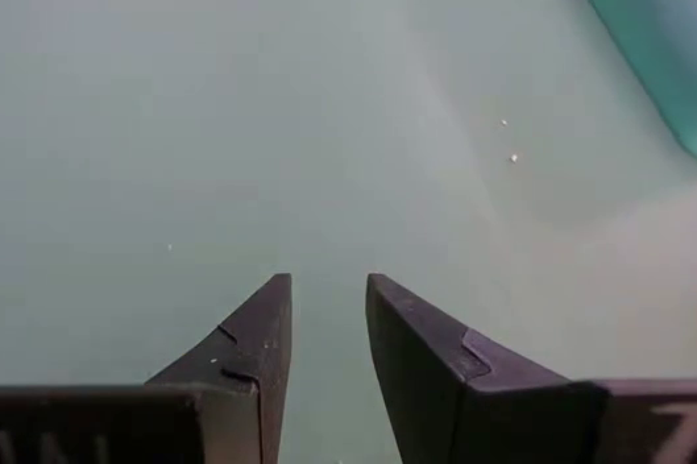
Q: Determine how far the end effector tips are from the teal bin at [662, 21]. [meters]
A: 0.196 meters in a straight line.
